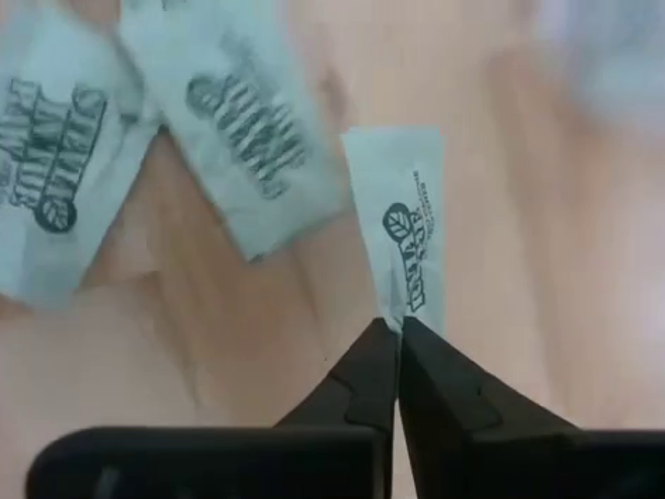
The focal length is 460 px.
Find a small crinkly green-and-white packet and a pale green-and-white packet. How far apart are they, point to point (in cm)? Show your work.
Small crinkly green-and-white packet: at (54, 131), depth: about 10.3 cm
Pale green-and-white packet: at (210, 50), depth: about 11.2 cm
Difference across the image: about 3.9 cm
Depth difference = 11.2 - 10.3 = 0.9 cm
Distance = sqrt(difference across the image^2 + depth difference^2) = sqrt(3.9^2 + 0.9^2) = 4.0 cm
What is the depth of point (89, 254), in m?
0.11
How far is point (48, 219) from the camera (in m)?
0.10
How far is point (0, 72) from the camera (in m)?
0.10
